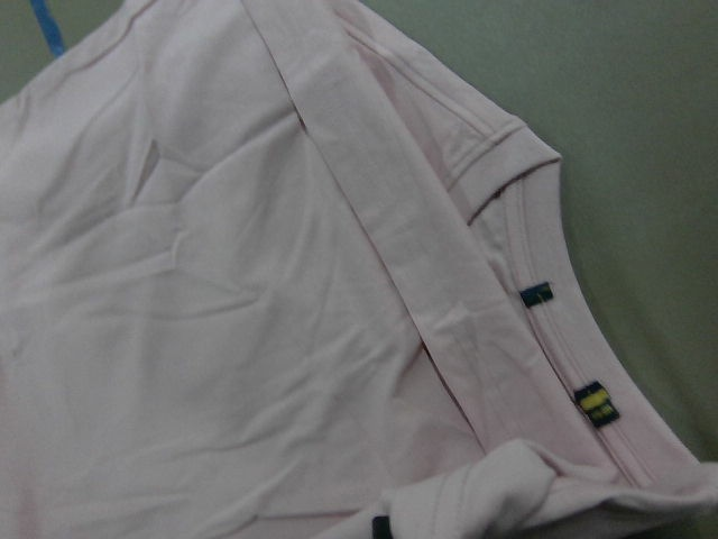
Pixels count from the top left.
Pixel (577,444) is at a depth of 21.4 centimetres.
Along the camera's viewing axis, pixel (568,358) is 22.1 centimetres out.
The distance from pixel (568,358) to pixel (82,24) is 30.4 centimetres.
The Euclidean distance from pixel (156,340) to pixel (307,193) measures 10.9 centimetres.
From the lens, pixel (156,340) is about 26.6 centimetres away.
Relative to the camera, pixel (82,24) sits at a depth of 28.5 centimetres.
From the lens, pixel (217,250) is about 26.0 centimetres away.
From the lens, pixel (478,216) is about 23.1 centimetres away.
